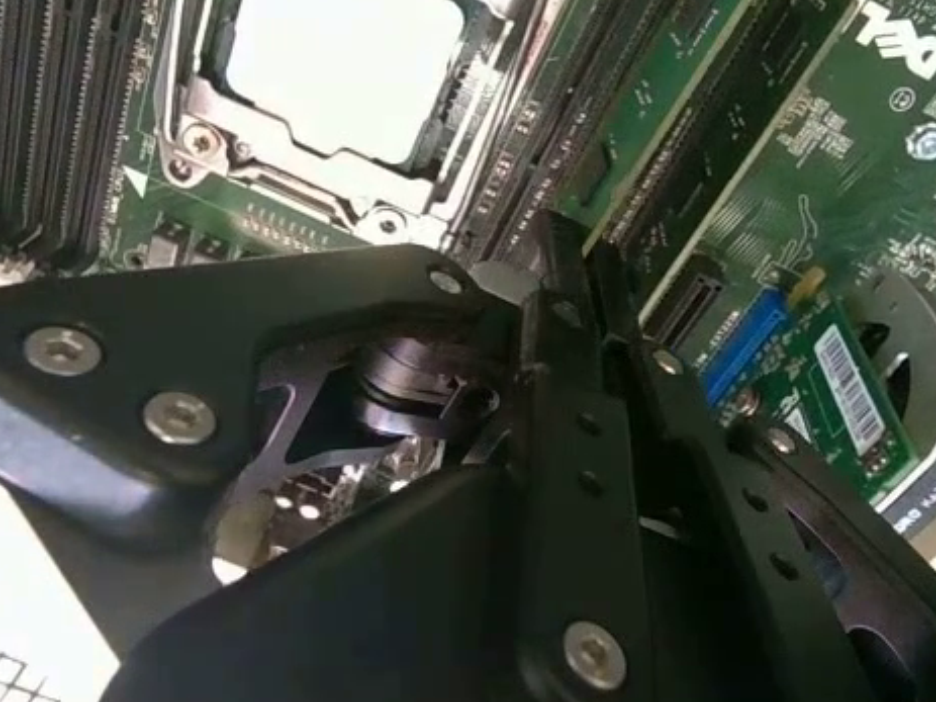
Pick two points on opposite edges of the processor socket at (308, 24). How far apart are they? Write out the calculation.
Actual size ~ 7.8 cm
Endpoints: (175, 5), (540, 57)
Size in the image = sqrt((540 - 175)**2 + (57 - 5)**2) = 369 px
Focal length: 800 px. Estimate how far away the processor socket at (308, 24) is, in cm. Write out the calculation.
Distance = focal length * actual size / size in the image = 800 * 7.8 / 369 = 16.9 cm
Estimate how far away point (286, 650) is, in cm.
6.2
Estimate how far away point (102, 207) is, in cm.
19.9
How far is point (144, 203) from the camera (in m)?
0.198
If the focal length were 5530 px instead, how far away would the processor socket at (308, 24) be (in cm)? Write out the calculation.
Distance = focal length * actual size / size in the image = 5530 * 7.8 / 369 = 116.9 cm
